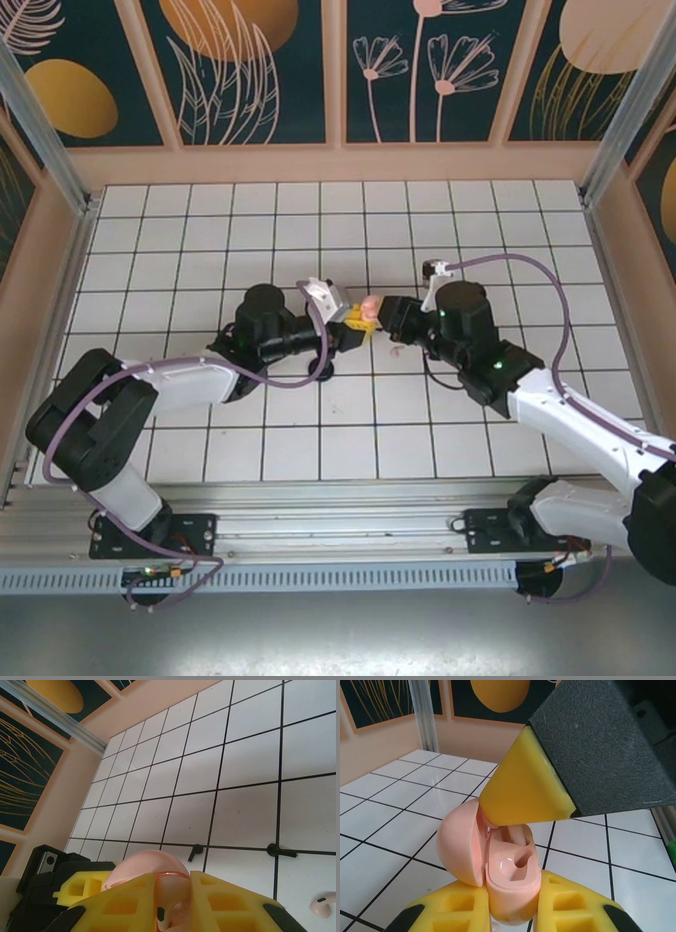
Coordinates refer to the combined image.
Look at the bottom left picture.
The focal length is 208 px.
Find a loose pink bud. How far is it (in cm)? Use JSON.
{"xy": [322, 904], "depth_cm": 20.8}
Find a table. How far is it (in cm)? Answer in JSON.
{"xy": [246, 759], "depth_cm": 34.6}
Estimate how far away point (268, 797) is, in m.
0.294
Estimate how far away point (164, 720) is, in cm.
58.5
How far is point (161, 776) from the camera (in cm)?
47.9
